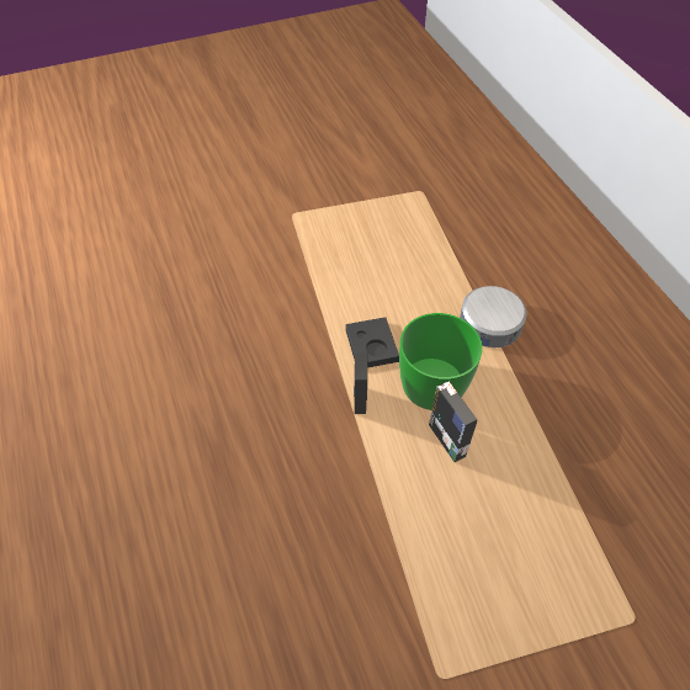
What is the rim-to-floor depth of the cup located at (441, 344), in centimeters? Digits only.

8.2

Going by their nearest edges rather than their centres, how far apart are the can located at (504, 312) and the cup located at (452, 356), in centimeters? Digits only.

4.1

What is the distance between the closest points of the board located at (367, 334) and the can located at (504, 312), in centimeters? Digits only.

9.6

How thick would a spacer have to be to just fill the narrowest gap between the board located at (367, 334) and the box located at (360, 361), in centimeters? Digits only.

2.7

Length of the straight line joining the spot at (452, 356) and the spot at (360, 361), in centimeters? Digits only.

14.4

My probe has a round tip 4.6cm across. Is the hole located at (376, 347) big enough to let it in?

No

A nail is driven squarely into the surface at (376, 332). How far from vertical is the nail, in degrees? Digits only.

0

